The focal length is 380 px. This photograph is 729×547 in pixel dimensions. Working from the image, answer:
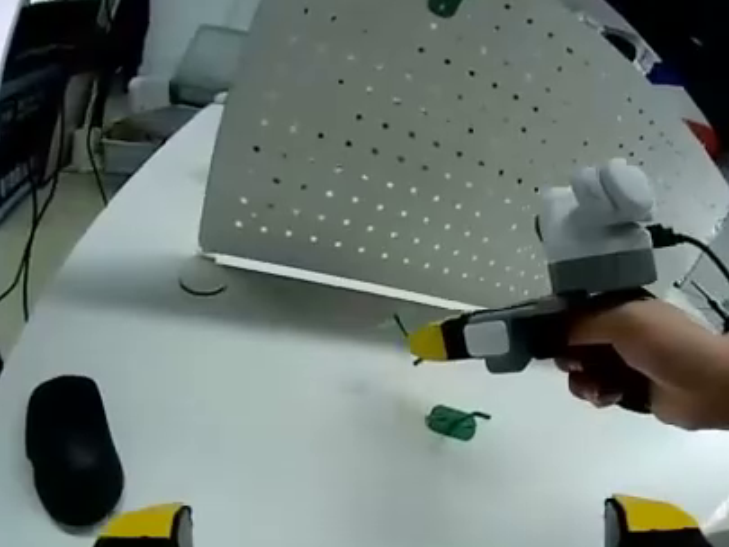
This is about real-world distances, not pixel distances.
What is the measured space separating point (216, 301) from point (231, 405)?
0.376 feet

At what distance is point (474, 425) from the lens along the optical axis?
0.299 meters

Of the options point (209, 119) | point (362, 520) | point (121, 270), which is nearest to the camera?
point (362, 520)

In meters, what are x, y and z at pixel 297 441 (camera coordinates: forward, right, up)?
(0.246, -0.049, -0.116)

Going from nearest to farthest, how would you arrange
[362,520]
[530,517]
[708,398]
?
[708,398]
[362,520]
[530,517]

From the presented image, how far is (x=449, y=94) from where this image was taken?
313 millimetres

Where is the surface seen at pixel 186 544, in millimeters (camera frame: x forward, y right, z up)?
(78, -53, -73)

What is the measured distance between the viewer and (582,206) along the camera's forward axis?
0.181 m

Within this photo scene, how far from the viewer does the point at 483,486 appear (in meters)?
0.258

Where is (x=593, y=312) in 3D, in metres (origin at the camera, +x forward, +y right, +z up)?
(0.181, 0.125, -0.018)

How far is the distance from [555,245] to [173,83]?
230.0 cm

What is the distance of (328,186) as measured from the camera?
0.352 meters

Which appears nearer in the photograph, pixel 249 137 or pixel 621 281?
pixel 621 281

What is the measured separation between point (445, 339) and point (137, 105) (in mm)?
2142

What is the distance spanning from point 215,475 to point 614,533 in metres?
0.220

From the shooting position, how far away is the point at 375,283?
427 millimetres

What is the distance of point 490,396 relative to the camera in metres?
0.353

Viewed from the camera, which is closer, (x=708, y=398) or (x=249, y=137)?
(x=708, y=398)

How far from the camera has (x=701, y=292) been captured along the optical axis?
61.93 inches

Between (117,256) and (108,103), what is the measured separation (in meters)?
2.458

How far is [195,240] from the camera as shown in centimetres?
39.9

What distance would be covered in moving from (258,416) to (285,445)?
2.9cm

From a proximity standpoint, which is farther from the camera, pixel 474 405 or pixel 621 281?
pixel 474 405
